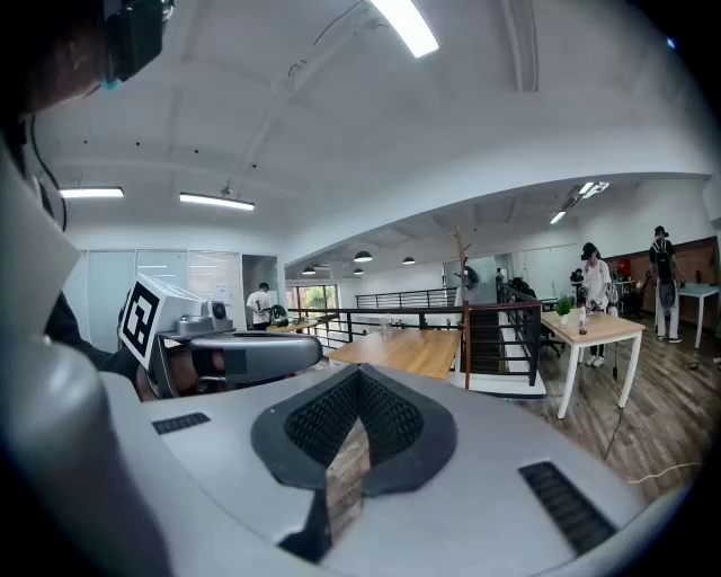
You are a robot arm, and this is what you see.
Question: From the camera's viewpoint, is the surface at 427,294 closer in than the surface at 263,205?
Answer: no

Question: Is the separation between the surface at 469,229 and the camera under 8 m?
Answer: yes

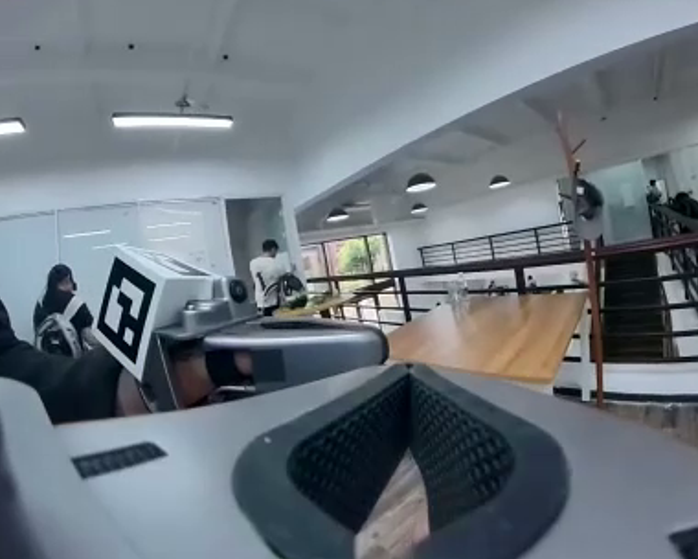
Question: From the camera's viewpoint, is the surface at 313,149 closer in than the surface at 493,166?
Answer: yes

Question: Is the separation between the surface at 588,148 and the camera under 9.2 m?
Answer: yes

